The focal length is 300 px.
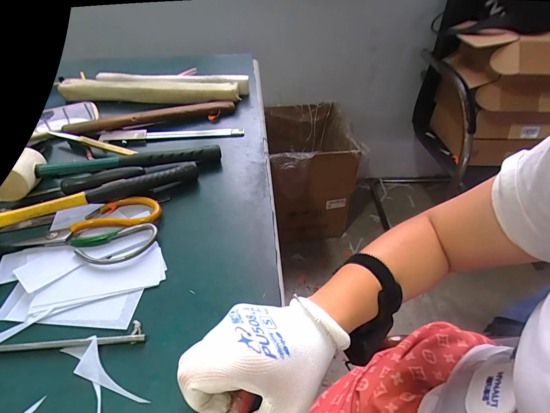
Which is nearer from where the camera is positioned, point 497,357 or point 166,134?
point 497,357

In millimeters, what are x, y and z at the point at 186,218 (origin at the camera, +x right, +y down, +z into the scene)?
(-112, 15, 387)

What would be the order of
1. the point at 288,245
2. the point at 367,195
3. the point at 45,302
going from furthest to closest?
1. the point at 367,195
2. the point at 288,245
3. the point at 45,302

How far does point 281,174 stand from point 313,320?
0.775 m

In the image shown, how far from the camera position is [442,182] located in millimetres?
1675

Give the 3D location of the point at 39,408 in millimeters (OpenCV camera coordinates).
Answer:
(-187, 160, 243)

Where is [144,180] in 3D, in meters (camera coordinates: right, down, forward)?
(-0.168, -0.033, 0.392)

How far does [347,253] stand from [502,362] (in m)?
0.977

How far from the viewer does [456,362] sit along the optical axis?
389 millimetres

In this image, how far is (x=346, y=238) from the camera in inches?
53.57

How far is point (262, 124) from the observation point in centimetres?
54.6

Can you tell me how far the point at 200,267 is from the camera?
338mm

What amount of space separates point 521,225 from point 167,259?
1.118 ft

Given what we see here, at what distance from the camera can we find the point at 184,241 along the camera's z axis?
36.2cm

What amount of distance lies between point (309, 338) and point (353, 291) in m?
0.067

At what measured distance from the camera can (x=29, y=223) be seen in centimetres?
37.7

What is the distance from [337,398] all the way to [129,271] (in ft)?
1.053

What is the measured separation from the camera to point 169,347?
27.8cm

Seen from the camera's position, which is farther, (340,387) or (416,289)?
(340,387)

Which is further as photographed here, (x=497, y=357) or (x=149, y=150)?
(x=149, y=150)

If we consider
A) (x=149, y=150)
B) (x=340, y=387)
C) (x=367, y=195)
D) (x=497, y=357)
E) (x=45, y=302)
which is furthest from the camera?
(x=367, y=195)

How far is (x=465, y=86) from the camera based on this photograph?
0.915 metres

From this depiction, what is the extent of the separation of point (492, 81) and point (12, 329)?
115.9 centimetres
